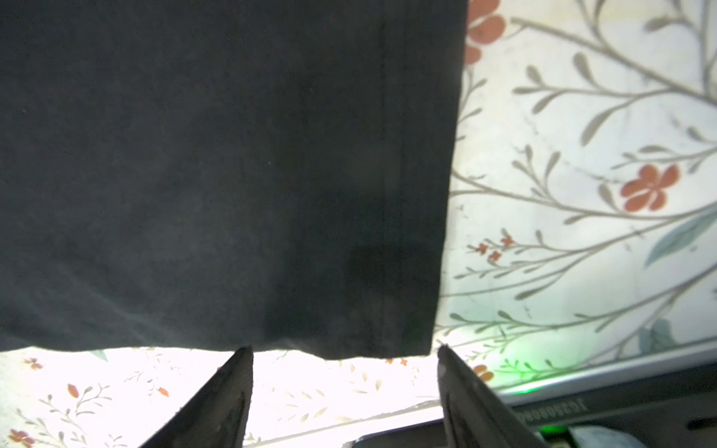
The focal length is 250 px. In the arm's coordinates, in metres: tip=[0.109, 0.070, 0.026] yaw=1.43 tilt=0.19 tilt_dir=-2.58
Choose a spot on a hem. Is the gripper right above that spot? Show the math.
Hem: at (385, 349)
Going straight down, the gripper lands at: (347, 327)
Offset right in the picture: about 0.017 m
Offset up in the picture: about -0.010 m
Picture right, in the arm's axes = (cos(yaw), sin(yaw)) = (cos(1.43), sin(1.43)) = (0.140, 0.990)
Picture up, in the arm's axes = (-sin(yaw), cos(yaw)) = (-0.990, 0.140)
Move = offset right * picture right + offset up * picture up = 0.017 * (0.140, 0.990) + (-0.010) * (-0.990, 0.140) = (0.012, 0.015) m
Goal = tip + move = (0.109, 0.070) + (0.012, 0.015) = (0.121, 0.085) m
Length of the move = sqrt(0.012^2 + 0.015^2) = 0.019 m
Lined up (within 0.02 m)? 0.019 < 0.02, so yes
